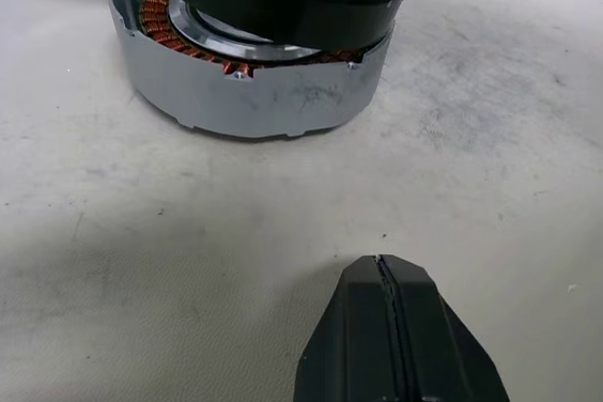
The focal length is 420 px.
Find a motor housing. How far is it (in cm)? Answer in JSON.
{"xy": [246, 93], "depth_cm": 11.3}
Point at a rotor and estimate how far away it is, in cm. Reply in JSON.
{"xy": [299, 13], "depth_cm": 10.1}
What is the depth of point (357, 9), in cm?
10.5
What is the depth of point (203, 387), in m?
0.087
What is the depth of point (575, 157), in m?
0.153
